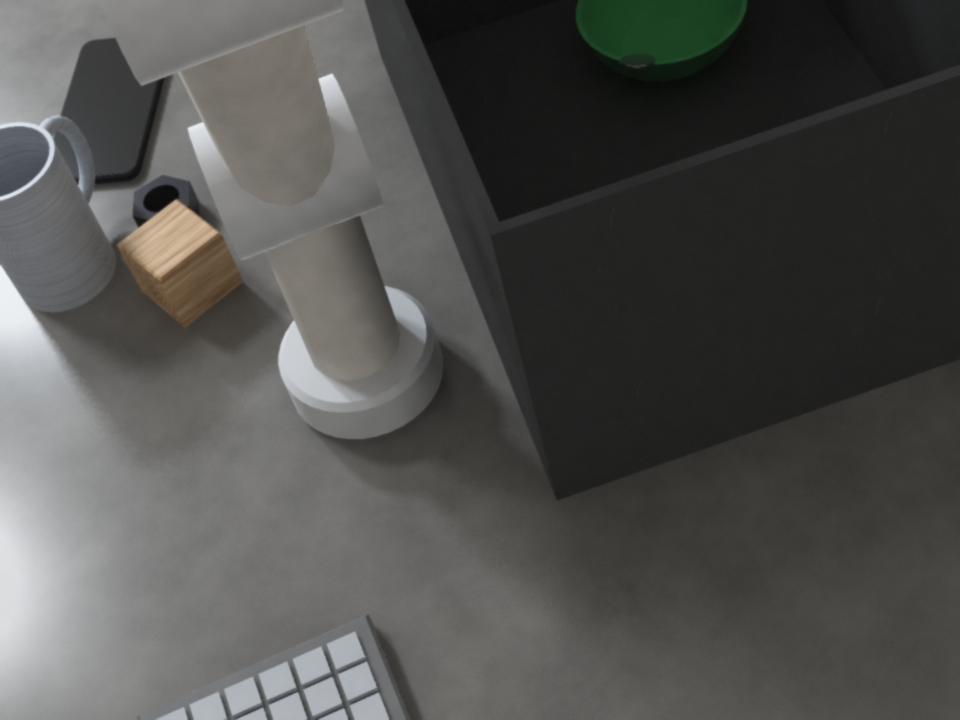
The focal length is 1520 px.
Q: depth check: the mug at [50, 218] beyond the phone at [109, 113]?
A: no
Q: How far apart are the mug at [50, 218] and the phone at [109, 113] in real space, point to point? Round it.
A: I get 18 centimetres.
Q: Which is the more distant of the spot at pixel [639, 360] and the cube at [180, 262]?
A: The cube at [180, 262] lies farther out.
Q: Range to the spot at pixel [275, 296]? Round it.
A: Estimated at 96 centimetres.
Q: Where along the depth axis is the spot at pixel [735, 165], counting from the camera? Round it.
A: 67 centimetres from the camera.
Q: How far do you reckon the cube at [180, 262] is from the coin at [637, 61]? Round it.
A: It's about 31 centimetres.
